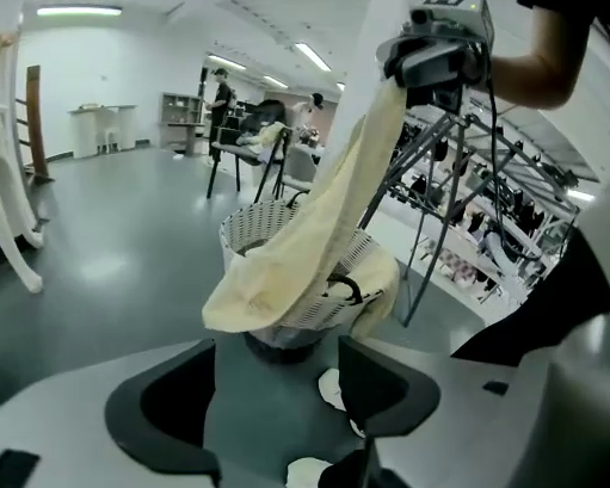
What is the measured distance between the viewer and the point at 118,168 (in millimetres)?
1345

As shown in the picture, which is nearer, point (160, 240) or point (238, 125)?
point (160, 240)

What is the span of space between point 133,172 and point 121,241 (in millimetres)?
1361

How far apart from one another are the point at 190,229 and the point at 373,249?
3.178ft

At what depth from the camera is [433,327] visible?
0.946 metres

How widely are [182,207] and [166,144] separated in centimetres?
306.9

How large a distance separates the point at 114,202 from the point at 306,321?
1563mm

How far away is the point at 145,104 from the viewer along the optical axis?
2.021 metres

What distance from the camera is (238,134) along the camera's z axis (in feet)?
3.291

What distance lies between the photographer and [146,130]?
7.534 feet

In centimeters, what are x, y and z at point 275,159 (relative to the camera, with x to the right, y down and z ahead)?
(-18.6, -56.6, 113.2)

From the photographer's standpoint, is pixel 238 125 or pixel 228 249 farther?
pixel 238 125

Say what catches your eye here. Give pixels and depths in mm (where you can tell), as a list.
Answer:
- draped garment [308,241]
- basket [265,234]: 613 mm

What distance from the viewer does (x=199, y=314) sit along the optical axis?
0.572 metres

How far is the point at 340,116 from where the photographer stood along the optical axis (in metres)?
1.178

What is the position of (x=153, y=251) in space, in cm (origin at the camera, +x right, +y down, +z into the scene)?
(-74.3, 3.0, 70.8)

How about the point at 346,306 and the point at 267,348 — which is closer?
the point at 346,306

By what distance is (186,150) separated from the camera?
10.665ft
